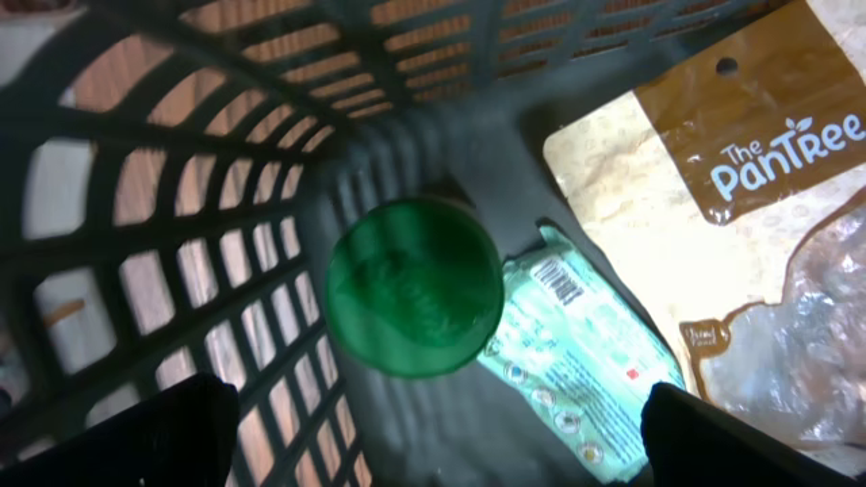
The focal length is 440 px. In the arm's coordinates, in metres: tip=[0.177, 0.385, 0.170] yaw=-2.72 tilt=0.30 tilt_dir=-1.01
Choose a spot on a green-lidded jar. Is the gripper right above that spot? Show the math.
Green-lidded jar: pixel (416, 291)
Where the gripper would land: (440, 307)
Gap right in the image ≈ -0.009 m
Gap up in the image ≈ 0.006 m
Image right, in the arm's axes = (cos(yaw), sin(yaw)) = (cos(-2.72), sin(-2.72)) = (-0.912, -0.409)
Image up, in the arm's axes = (-sin(yaw), cos(yaw)) = (0.409, -0.912)
Move = gap right · image right + gap up · image up = -0.009 · (-0.912, -0.409) + 0.006 · (0.409, -0.912) = (0.011, -0.002) m
Goal = tip + move = (0.177, 0.385) + (0.011, -0.002) = (0.188, 0.383) m
Length of the move = √(0.011² + (-0.002)²) = 0.011 m
Lined up (within 0.02 m)? 0.011 < 0.02, so yes
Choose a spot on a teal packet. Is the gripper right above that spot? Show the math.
Teal packet: pixel (575, 352)
Where the gripper would land: (440, 307)
Gap right in the image ≈ 0.069 m
Gap up in the image ≈ -0.043 m
Image right, in the arm's axes = (cos(yaw), sin(yaw)) = (cos(-2.72), sin(-2.72)) = (-0.912, -0.409)
Image up, in the arm's axes = (-sin(yaw), cos(yaw)) = (0.409, -0.912)
Move = gap right · image right + gap up · image up = 0.069 · (-0.912, -0.409) + (-0.043) · (0.409, -0.912) = (-0.081, 0.011) m
Goal = tip + move = (0.177, 0.385) + (-0.081, 0.011) = (0.096, 0.396) m
Length of the move = √((-0.081)² + 0.011²) = 0.082 m
Lined up (within 0.02 m)? 0.082 ≥ 0.02, so no
